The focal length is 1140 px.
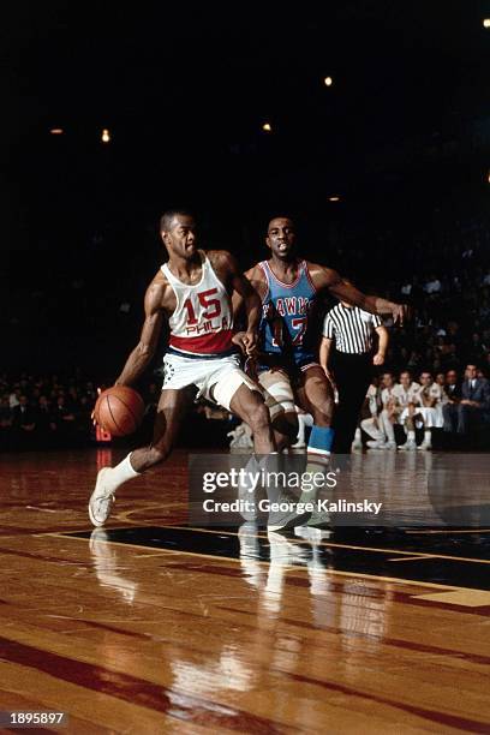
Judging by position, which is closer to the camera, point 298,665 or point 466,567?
point 298,665

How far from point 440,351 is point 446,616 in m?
16.9

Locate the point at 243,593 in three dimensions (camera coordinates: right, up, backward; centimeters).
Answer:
(-1, -88, -445)

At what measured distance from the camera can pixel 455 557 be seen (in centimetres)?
547

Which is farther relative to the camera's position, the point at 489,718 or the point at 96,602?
the point at 96,602

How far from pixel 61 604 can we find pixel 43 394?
1793cm

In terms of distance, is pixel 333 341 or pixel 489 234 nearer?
pixel 333 341

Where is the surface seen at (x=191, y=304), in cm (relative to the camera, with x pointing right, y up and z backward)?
(-33, 38, -696)

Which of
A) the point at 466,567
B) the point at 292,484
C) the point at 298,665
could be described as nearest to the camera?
the point at 298,665

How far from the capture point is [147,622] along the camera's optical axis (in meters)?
3.87

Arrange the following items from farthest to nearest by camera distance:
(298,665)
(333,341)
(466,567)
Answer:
(333,341)
(466,567)
(298,665)

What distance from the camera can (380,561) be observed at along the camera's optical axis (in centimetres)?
538

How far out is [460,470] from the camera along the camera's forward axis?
43.2 feet

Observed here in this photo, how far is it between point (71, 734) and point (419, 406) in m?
16.6

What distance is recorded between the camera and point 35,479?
11852 mm

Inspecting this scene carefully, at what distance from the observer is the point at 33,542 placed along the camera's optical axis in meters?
6.32

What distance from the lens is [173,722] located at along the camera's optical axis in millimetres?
2592

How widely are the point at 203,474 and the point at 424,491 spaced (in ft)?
11.0

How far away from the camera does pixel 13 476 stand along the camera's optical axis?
492 inches

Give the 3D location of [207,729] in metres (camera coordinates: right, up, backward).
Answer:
(-0.08, -0.80, -2.54)

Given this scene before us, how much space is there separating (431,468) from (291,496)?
667 cm

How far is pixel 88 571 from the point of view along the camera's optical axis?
5.16 m

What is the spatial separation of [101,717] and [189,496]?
6997mm
